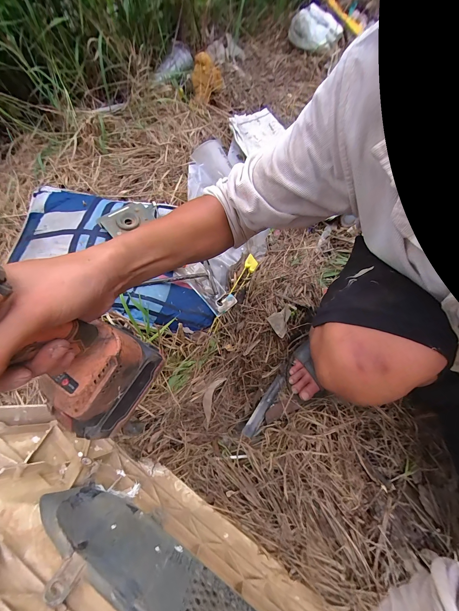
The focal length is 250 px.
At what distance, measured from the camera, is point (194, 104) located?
31.86 inches

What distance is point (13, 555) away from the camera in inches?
11.08

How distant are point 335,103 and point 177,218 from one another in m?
0.197

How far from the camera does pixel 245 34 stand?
1.055 meters

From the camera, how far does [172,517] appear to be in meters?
0.440

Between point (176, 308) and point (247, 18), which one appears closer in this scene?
point (176, 308)

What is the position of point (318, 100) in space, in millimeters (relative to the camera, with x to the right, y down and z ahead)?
(88, -200, 246)

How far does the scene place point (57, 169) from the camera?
0.699 meters

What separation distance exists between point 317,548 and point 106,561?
1.134ft

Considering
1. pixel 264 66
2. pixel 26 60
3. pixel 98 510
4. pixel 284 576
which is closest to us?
pixel 98 510

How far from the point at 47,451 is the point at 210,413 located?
276 millimetres

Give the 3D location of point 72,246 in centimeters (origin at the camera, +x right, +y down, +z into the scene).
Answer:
(-34.6, -13.0, 57.4)

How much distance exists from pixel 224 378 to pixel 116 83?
969 millimetres

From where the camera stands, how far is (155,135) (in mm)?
735

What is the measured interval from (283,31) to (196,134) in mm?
712

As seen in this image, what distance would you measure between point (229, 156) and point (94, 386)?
2.295ft

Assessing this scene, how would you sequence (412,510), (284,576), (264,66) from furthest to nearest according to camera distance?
(264,66) → (412,510) → (284,576)

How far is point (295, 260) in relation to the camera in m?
0.684

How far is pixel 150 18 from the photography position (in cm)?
78.7

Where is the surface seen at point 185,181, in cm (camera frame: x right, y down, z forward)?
(-12.2, -34.8, 72.0)

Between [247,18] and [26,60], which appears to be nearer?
[26,60]

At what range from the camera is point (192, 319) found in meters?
0.547

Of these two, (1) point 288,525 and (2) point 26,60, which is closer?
(1) point 288,525
